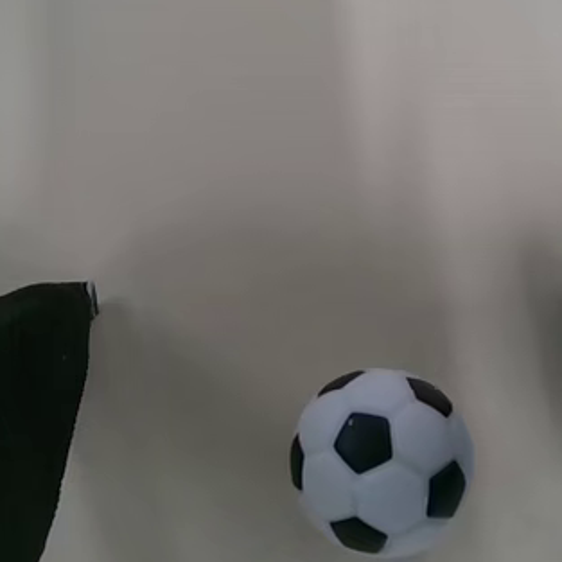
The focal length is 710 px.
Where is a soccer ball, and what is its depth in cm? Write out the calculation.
Pixel: (381, 447)
Endpoints: (341, 545), (418, 379)
Apparent size = √((418 − 341)² + (545 − 379)²) = 183 px
True size ≈ 2.2 cm
Distance from the camera = focal length × true size / apparent size = 710 × 2.2 / 183 = 8.5 cm
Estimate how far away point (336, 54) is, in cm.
11.1
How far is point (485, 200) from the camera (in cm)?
10.7
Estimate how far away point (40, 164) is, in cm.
10.6
